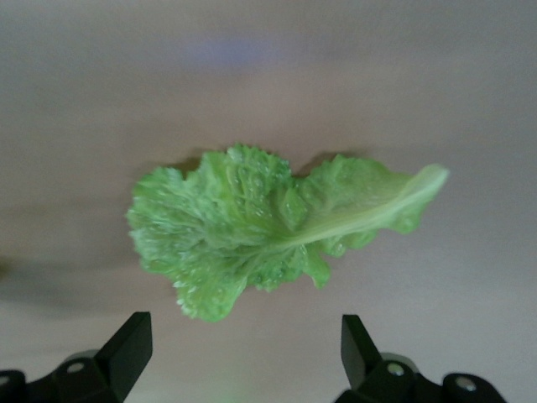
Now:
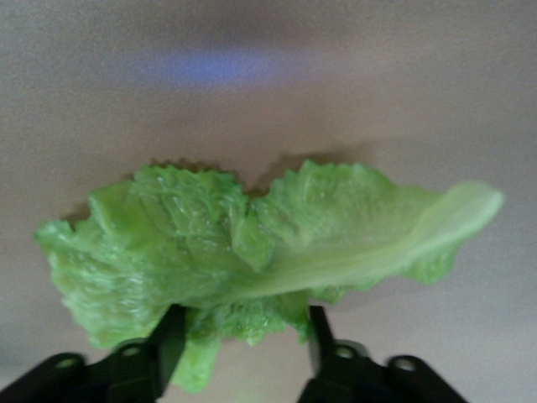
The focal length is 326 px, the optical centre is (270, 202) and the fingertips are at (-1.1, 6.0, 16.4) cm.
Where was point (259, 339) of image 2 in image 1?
[275, 287]
